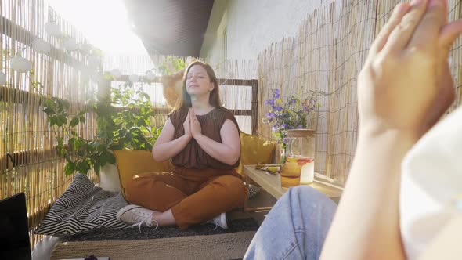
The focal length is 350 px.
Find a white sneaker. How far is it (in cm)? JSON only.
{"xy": [136, 216], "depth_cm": 185.8}
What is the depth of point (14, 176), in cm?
171.7
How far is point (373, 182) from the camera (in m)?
0.617
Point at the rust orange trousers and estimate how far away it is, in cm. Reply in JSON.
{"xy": [188, 193], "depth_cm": 203.5}
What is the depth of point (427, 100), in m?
0.645
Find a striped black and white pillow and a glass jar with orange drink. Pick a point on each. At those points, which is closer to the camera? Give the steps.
Striped black and white pillow: at (82, 210), depth ≈ 199.2 cm
Glass jar with orange drink: at (298, 158), depth ≈ 157.4 cm
Depths: 157.4 < 199.2
Closer to the camera: glass jar with orange drink
